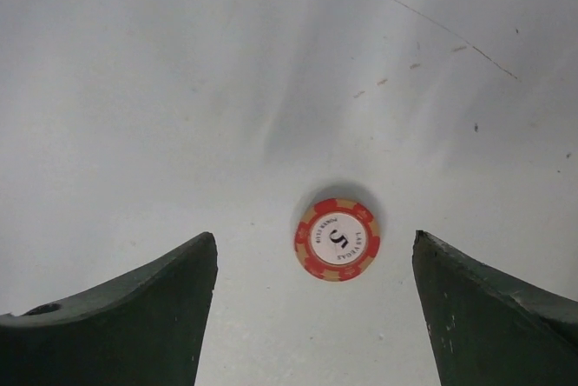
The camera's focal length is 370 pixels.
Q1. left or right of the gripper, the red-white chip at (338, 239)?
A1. Right.

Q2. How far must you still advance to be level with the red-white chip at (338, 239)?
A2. 1.7 cm.

